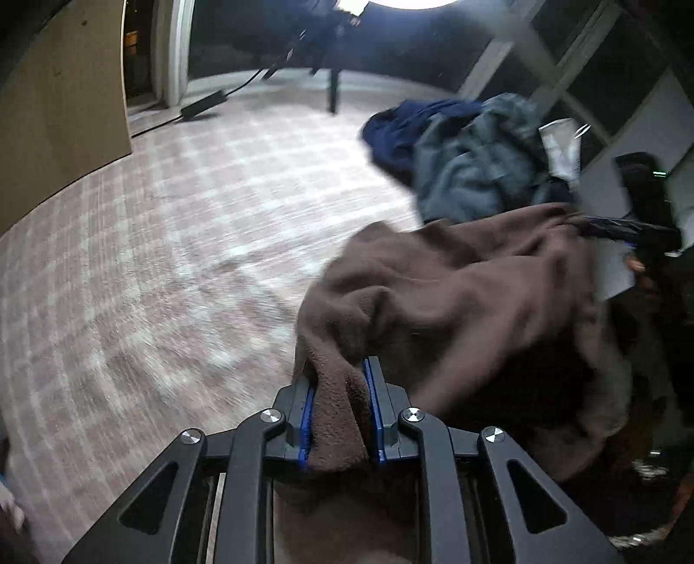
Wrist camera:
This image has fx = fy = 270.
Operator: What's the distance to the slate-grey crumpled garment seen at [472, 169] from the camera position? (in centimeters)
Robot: About 27.9 centimeters.
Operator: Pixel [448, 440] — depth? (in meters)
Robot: The camera is 0.063 meters from pixel [448, 440].
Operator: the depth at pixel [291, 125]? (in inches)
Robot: Roughly 12.5 inches.
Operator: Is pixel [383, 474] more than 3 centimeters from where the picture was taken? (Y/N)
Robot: Y
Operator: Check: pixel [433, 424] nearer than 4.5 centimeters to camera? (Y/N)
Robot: N
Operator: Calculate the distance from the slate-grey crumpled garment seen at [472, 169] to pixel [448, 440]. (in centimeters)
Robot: That's roughly 31.9 centimeters.
